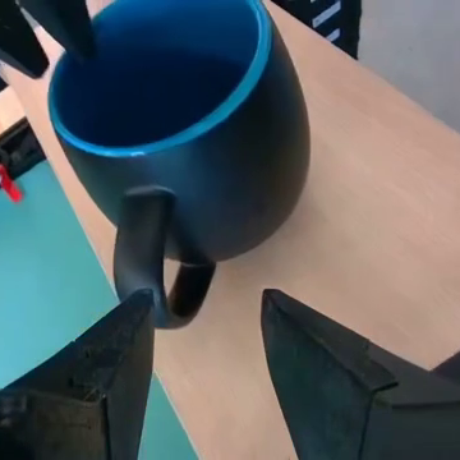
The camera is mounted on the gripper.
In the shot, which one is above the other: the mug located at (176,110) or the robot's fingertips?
the mug located at (176,110)
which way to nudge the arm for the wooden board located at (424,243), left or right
right
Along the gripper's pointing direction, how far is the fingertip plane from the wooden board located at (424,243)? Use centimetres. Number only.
8.1
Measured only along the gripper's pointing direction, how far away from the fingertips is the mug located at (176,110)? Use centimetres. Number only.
11.4
